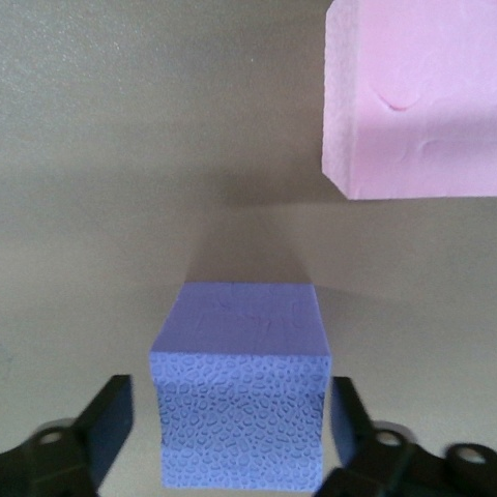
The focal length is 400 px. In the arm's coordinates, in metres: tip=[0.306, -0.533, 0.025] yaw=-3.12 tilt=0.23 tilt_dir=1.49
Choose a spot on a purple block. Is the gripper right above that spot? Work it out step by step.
Purple block: at (239, 356)
Spot straight below the gripper: (230, 404)
Error right in the image ≈ 0.006 m
Error up in the image ≈ 0.037 m
Image right, in the arm's axes = (cos(yaw), sin(yaw)) = (cos(-3.12), sin(-3.12)) = (-1.000, -0.022)
Image up, in the arm's axes = (-sin(yaw), cos(yaw)) = (0.022, -1.000)
Move = error right × image right + error up × image up = 0.006 × (-1.000, -0.022) + 0.037 × (0.022, -1.000) = (-0.005, -0.037) m
Target = tip + move = (0.306, -0.533) + (-0.005, -0.037) = (0.301, -0.570) m
Length of the move = √((-0.005)² + (-0.037)²) = 0.037 m
Lined up (within 0.02 m)? 0.037 ≥ 0.02, so no
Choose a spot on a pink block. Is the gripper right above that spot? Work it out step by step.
Pink block: at (454, 98)
Spot straight below the gripper: (230, 404)
Error right in the image ≈ 0.063 m
Error up in the image ≈ 0.115 m
Image right, in the arm's axes = (cos(yaw), sin(yaw)) = (cos(-3.12), sin(-3.12)) = (-1.000, -0.022)
Image up, in the arm's axes = (-sin(yaw), cos(yaw)) = (0.022, -1.000)
Move = error right × image right + error up × image up = 0.063 × (-1.000, -0.022) + 0.115 × (0.022, -1.000) = (-0.060, -0.116) m
Target = tip + move = (0.306, -0.533) + (-0.060, -0.116) = (0.246, -0.649) m
Length of the move = √((-0.060)² + (-0.116)²) = 0.131 m
Lined up (within 0.02 m)? 0.131 ≥ 0.02, so no
